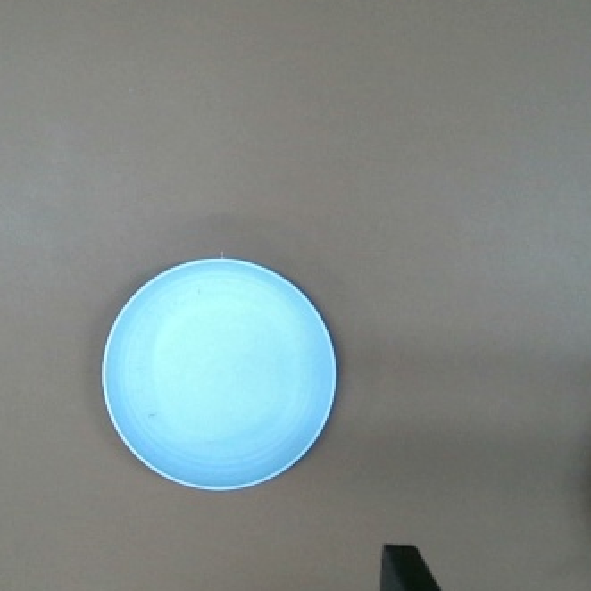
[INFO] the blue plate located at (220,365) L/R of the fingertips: Right.
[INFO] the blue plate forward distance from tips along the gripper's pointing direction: 44.3 cm.
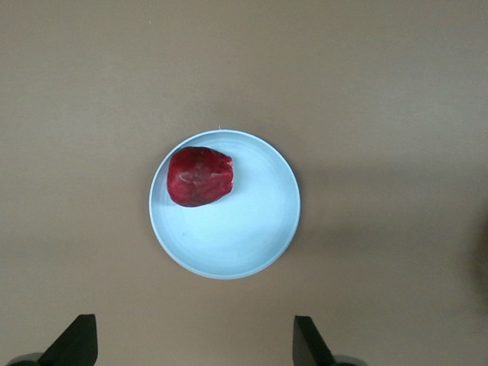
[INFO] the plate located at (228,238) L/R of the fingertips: Right.
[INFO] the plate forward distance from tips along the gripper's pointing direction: 30.1 cm.
